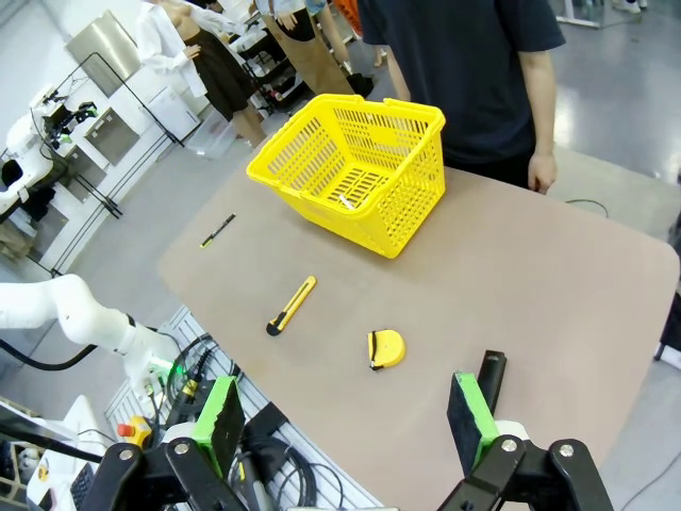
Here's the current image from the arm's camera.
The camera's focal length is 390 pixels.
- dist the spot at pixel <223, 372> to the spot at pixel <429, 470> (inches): 24.5
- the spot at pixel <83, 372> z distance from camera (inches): 98.4
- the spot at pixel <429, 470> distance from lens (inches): 19.5
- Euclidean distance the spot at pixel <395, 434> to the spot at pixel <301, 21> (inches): 78.9
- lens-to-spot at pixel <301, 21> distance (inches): 70.0
